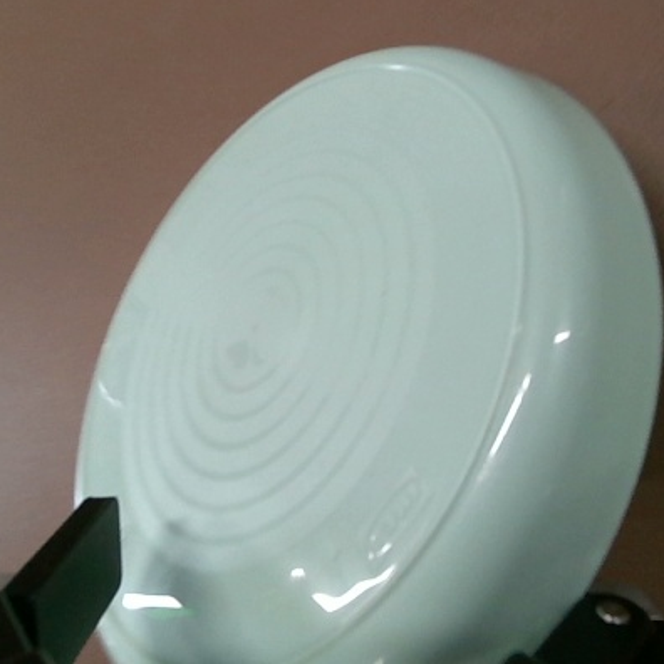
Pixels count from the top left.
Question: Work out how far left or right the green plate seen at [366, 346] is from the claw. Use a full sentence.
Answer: To be in line with the green plate seen at [366, 346], the fingertips should slide 13 millimetres right.

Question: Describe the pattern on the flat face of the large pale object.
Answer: It has a set of concentric rings around its middle.

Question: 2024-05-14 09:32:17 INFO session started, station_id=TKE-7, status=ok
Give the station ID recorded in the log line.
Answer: The station ID is TKE-7.

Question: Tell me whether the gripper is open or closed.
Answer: The gripper is open, with its dark jaws set apart at the lower left and lower right.

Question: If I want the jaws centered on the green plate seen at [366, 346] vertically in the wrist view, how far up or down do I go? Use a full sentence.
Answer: In the wrist view, the vertical jog that puts the tool tip in line with the green plate seen at [366, 346] is 49 millimetres up.

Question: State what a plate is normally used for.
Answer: A plate is normally used for holding or serving food.

